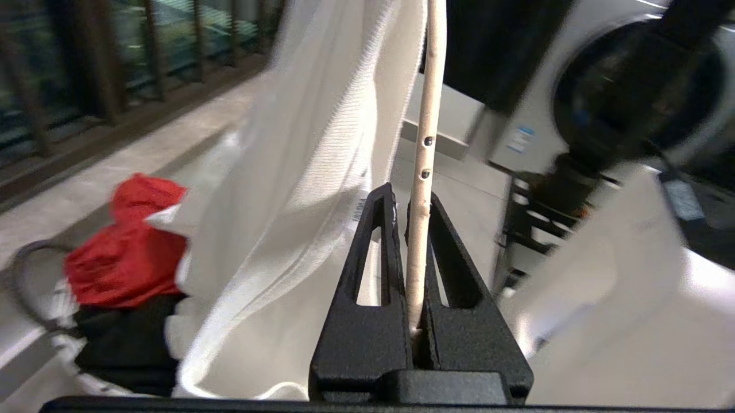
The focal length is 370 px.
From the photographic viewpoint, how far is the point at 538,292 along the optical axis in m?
0.391

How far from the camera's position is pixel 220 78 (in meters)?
0.946

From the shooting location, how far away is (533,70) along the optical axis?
1.272 meters

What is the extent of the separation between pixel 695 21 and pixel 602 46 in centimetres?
88.8

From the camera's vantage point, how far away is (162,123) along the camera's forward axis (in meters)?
0.812

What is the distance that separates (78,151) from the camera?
0.647 meters

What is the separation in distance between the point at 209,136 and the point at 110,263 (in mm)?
437

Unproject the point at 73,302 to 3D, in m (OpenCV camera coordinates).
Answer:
(-0.378, 0.115, 0.470)

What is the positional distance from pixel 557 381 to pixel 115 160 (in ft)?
2.629

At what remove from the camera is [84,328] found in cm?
45.2

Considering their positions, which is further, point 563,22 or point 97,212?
point 563,22

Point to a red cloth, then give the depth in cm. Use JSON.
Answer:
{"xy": [126, 247], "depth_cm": 48.7}

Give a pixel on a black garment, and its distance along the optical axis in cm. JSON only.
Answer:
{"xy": [120, 338], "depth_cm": 43.7}

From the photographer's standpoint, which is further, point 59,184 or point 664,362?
point 59,184

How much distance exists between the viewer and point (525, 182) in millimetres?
671

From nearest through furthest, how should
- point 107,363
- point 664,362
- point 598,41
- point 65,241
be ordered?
point 664,362
point 107,363
point 65,241
point 598,41

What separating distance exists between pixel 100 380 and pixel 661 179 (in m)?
0.577

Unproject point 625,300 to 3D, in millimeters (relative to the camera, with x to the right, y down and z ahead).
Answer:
(179, 62, 257)

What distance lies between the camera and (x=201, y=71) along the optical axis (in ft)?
2.910
